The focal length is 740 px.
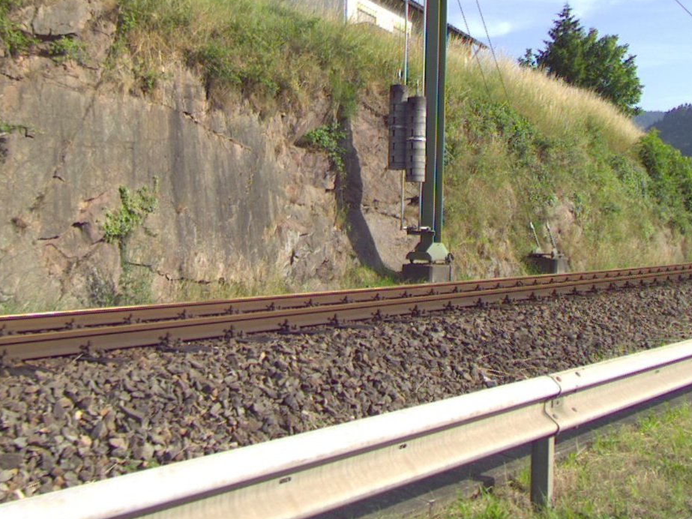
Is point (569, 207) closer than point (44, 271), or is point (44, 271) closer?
point (44, 271)

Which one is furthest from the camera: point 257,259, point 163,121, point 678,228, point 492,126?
point 678,228

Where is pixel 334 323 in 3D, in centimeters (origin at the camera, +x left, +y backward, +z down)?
(12, -678, 55)

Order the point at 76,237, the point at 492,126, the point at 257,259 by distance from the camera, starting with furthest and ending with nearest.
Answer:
the point at 492,126 > the point at 257,259 > the point at 76,237

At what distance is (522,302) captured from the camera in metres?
8.84

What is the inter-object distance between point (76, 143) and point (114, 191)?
0.85m

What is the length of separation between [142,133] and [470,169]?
9457 millimetres

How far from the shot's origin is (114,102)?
33.6ft

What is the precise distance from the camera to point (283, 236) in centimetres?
1293

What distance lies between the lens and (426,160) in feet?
49.1

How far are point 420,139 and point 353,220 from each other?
2170 mm

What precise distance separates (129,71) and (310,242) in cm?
454

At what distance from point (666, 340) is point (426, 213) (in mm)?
6864

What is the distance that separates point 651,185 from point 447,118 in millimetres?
13694

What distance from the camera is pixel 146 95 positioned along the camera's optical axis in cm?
1077

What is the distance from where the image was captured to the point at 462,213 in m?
17.1

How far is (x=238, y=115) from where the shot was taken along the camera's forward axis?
1232 centimetres

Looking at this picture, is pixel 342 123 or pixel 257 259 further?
pixel 342 123

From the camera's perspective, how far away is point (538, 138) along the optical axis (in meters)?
21.6

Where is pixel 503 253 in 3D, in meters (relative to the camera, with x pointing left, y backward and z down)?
(-3.56, -17.80, -0.16)

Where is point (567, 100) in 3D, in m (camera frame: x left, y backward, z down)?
(-6.76, -23.97, -4.73)

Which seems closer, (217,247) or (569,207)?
(217,247)

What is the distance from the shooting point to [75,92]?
973 cm
